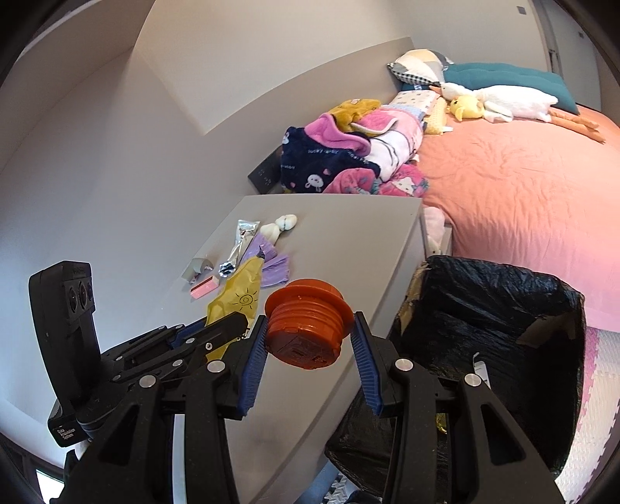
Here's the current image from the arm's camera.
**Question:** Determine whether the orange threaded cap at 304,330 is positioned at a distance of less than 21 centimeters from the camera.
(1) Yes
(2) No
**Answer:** (1)

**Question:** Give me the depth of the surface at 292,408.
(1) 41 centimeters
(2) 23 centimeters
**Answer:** (2)

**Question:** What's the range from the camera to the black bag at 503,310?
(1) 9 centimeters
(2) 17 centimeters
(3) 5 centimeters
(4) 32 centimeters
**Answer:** (4)

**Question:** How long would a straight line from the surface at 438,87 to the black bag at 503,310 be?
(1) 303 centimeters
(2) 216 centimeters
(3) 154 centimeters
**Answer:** (3)

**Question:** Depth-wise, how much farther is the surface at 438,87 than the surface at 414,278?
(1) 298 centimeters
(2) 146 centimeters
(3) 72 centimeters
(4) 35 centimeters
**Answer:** (3)

